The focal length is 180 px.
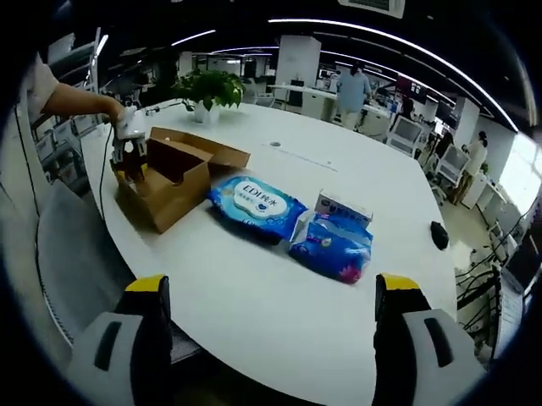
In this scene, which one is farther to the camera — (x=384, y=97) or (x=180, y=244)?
(x=384, y=97)

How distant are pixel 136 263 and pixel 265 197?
0.284m

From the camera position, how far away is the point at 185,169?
39.4cm

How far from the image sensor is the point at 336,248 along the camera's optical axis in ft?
0.836

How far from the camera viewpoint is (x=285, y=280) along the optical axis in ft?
0.870

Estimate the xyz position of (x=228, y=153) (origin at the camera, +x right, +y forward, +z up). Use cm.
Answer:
(-9.7, 38.1, 10.3)

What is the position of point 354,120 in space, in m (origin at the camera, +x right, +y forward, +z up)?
(1.306, 2.418, 1.258)

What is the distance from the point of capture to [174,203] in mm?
306

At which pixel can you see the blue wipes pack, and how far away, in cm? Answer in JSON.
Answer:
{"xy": [256, 200], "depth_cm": 33.8}

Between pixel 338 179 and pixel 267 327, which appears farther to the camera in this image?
pixel 338 179

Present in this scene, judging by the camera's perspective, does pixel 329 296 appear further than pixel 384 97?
No

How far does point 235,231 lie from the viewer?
33.1 cm

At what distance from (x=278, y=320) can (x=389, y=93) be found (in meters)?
6.689

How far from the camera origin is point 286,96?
431.8 centimetres

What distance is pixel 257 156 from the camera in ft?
1.854

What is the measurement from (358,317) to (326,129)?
89.1 cm

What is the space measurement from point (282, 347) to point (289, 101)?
5151mm

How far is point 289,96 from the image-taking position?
431.8 cm
